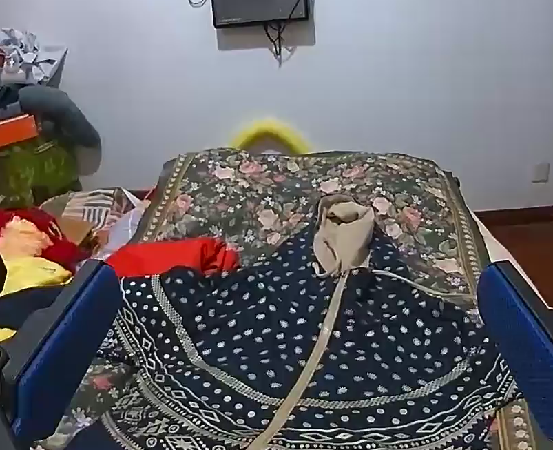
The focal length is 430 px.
What's the extra depth of point (187, 109) beyond point (501, 431) in metres? Just the number. 1.5
How far do you reckon point (501, 431) is from point (142, 281) in metres? Just the number. 0.5
How much further away from here is point (132, 179) than point (2, 87) in metres? Just the number. 0.5
Does point (18, 156) lie farther from the camera than point (142, 281)? Yes or no? Yes.
